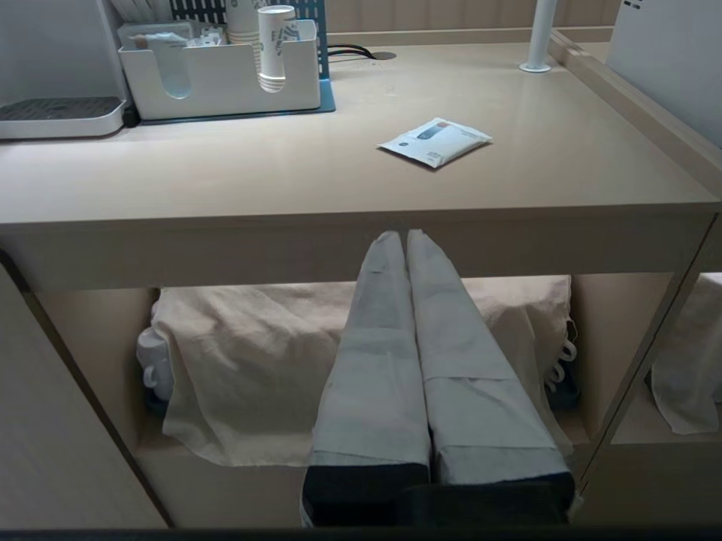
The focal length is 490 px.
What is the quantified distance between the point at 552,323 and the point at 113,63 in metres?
0.80

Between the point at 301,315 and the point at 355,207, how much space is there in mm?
368

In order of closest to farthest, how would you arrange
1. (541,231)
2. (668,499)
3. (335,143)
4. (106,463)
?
1. (541,231)
2. (335,143)
3. (106,463)
4. (668,499)

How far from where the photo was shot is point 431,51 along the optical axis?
1.03 metres

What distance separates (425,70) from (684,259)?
22.16 inches

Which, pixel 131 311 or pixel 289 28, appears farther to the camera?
pixel 131 311

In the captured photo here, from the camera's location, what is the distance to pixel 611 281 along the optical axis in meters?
0.76

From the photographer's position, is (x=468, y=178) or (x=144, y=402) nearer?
(x=468, y=178)

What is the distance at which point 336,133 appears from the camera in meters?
0.70

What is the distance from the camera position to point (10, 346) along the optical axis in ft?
2.14

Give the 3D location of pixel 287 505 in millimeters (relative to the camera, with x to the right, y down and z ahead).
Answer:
(-144, 459, 946)

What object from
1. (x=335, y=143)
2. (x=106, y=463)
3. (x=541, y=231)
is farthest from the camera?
(x=106, y=463)

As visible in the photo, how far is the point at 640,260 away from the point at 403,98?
0.44m

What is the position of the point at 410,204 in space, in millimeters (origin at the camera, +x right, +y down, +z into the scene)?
(54, -73, 544)

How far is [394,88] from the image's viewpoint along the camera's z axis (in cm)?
85.2

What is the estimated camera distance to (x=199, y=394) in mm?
869

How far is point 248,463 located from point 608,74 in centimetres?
90.7

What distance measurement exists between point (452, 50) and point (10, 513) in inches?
50.69

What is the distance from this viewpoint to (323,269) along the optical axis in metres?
0.58

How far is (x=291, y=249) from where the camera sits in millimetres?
563

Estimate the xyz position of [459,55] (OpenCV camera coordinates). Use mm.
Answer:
(199, -437, 1001)

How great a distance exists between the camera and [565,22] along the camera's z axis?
1.07m

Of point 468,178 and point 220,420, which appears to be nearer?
point 468,178
